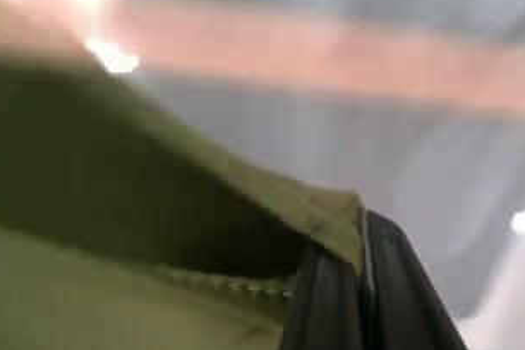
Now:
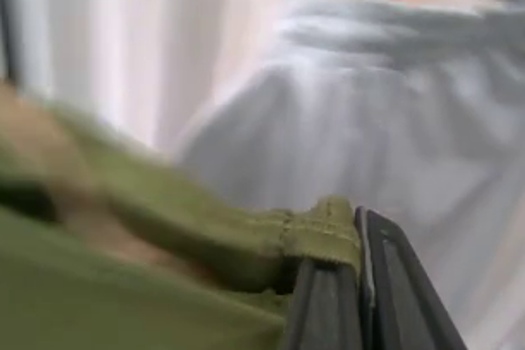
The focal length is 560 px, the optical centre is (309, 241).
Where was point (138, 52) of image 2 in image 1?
out of view
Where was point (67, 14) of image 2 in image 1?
out of view
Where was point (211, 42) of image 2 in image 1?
out of view
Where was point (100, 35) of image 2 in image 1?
out of view
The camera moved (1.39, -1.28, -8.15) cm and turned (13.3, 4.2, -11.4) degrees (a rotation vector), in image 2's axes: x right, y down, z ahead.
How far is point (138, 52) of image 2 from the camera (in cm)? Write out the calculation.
Same point in image 1: out of view, so can't triangulate
Depth: about 141.1 cm
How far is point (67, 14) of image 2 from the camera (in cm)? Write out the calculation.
Same point in image 1: out of view, so can't triangulate
Depth: about 147.3 cm
